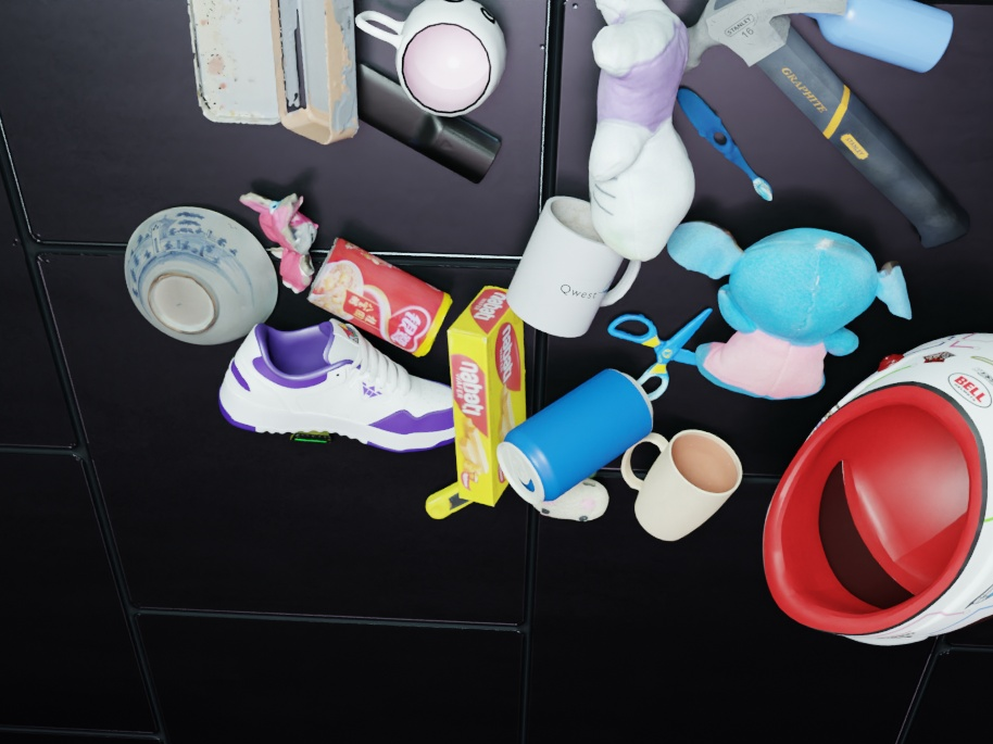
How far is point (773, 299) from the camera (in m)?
0.868
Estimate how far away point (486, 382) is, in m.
0.956
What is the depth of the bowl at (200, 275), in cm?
94.6
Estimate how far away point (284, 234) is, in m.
0.898
